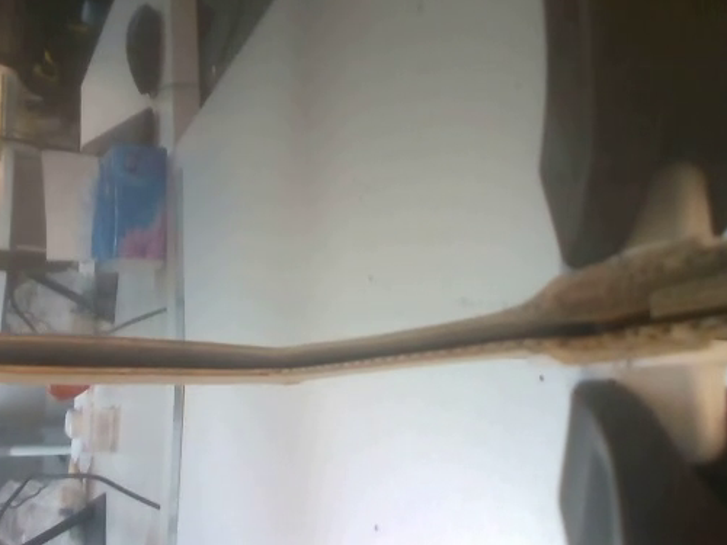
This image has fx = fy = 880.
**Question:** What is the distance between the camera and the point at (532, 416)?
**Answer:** 15.5 inches from the camera.

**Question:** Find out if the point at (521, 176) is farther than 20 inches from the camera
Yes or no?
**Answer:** no

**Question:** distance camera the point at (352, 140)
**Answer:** 22.5 inches.

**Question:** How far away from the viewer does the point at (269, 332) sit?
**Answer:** Depth: 26.3 inches.

